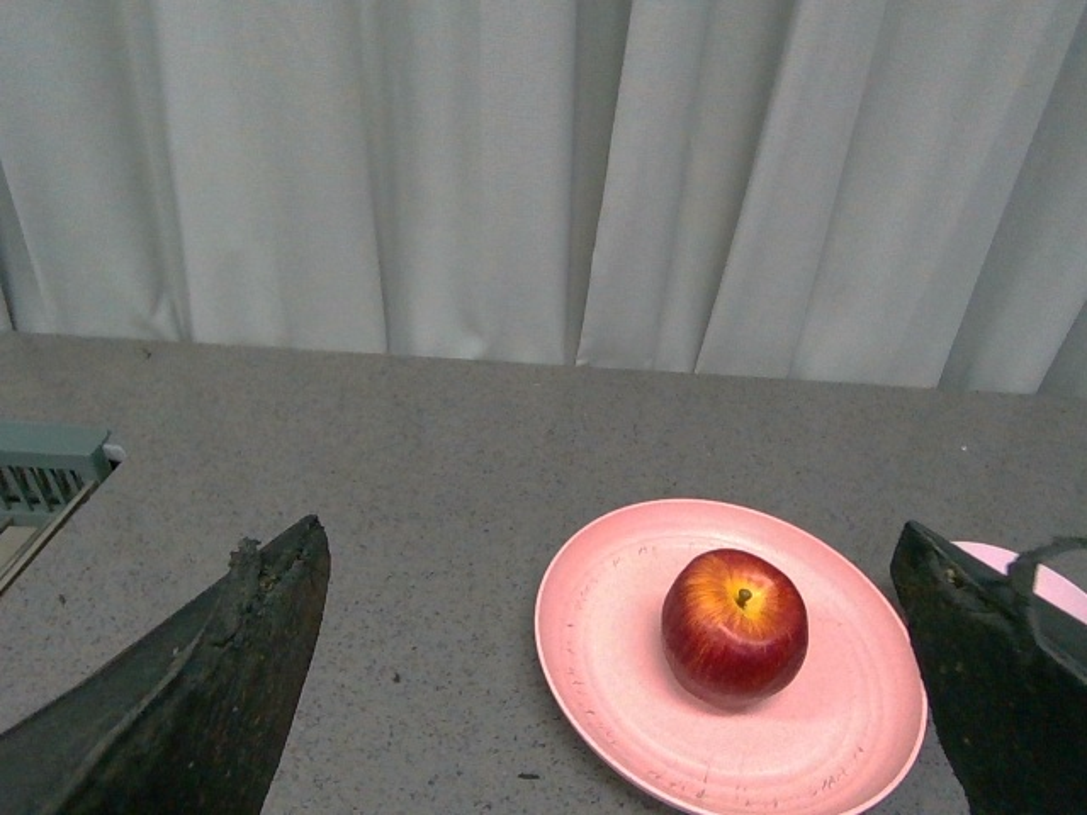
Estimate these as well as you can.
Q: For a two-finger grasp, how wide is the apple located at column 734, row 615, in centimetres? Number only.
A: 7
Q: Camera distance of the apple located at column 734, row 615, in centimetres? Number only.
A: 35
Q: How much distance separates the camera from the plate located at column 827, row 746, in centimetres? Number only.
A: 37
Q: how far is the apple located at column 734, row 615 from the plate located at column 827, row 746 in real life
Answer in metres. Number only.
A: 0.10
